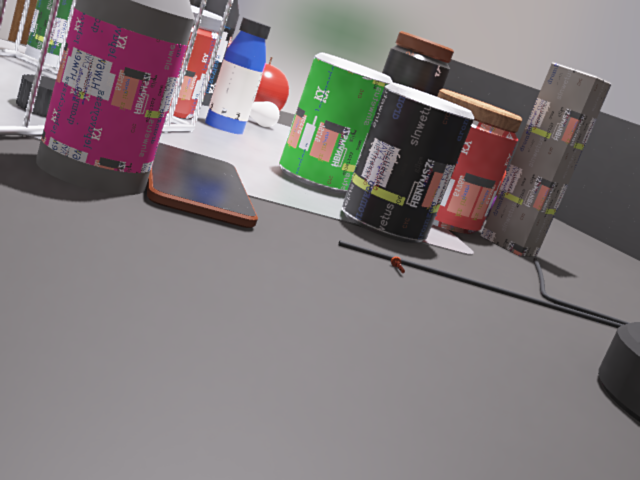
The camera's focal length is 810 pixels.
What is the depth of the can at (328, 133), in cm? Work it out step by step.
Actual size ≈ 11.1 cm
Edge pixels: (310, 185), (354, 64)
Size in pixels = √((354 - 310)² + (185 - 64)²) = 129 px
Depth = focal length · actual size / size in pixels = 810 · 11.1 / 129 = 69.7 cm
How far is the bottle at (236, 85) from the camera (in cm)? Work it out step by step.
Actual size ≈ 11.3 cm
Edge pixels: (223, 130), (256, 22)
Size in pixels = √((256 - 223)² + (130 - 22)²) = 113 px
Depth = focal length · actual size / size in pixels = 810 · 11.3 / 113 = 81.0 cm
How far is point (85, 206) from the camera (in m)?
0.45
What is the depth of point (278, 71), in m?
0.99
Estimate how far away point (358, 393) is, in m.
0.34
